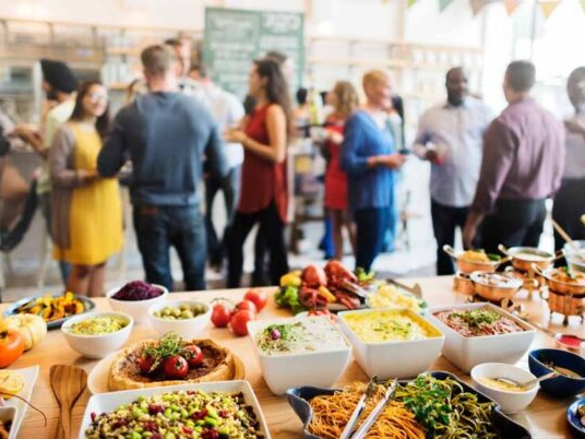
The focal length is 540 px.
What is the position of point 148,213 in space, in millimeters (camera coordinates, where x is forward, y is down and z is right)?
(3091, -34, -811)

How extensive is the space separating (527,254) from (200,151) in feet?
6.00

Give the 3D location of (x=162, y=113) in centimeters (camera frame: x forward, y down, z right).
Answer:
(297, -58, -71)

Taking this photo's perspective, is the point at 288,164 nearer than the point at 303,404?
No

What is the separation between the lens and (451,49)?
4628 mm

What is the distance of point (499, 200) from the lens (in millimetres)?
3420

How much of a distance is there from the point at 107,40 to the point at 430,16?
2.72m

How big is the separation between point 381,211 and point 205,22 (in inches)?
81.3

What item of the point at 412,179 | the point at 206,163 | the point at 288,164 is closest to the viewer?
the point at 206,163

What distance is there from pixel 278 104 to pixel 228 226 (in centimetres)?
132

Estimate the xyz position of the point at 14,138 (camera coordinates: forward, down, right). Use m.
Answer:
(3.37, -0.50, -1.70)

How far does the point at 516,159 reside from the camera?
10.9ft

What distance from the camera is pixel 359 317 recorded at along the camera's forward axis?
4.91ft

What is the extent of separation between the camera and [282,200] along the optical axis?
3587mm

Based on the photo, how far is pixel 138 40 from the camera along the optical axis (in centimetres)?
427

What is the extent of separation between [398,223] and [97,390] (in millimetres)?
4379

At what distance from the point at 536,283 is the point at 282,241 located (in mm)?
1928

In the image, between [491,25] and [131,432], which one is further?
[491,25]

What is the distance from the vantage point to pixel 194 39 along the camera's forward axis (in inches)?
170

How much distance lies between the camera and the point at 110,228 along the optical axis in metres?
3.51

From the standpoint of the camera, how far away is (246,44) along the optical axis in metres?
4.38

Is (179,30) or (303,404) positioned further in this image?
(179,30)

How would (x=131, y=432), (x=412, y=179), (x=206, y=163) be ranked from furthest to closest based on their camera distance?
(x=412, y=179) → (x=206, y=163) → (x=131, y=432)
